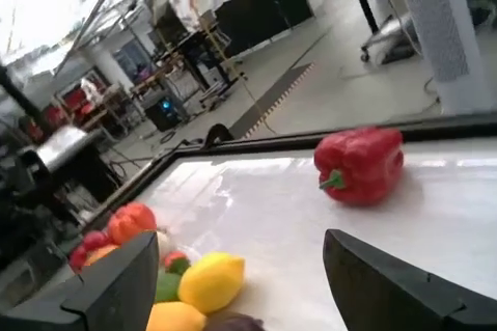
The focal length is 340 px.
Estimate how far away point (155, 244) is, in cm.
10.2
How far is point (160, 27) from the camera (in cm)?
487.2
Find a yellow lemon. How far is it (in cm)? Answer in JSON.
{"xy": [212, 279], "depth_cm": 31.5}
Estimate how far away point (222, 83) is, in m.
5.520
